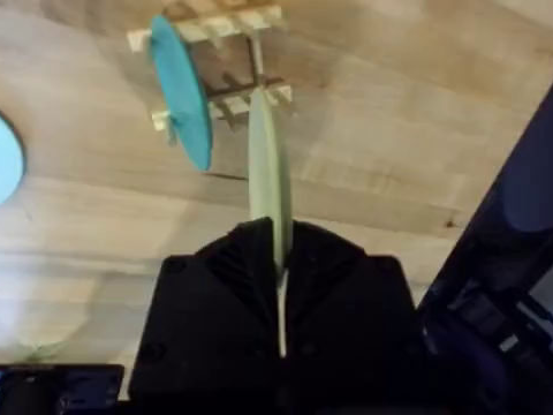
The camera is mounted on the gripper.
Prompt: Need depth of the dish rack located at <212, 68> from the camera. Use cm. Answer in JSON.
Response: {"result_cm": 37.0}

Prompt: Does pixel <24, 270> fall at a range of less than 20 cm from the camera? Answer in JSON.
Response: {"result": false}

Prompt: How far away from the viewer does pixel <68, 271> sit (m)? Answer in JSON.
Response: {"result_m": 0.433}

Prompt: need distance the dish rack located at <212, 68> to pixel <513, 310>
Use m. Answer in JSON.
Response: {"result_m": 1.548}

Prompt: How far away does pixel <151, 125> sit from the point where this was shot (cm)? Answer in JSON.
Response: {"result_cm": 37.9}

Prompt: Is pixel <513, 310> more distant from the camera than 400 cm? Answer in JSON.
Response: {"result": false}

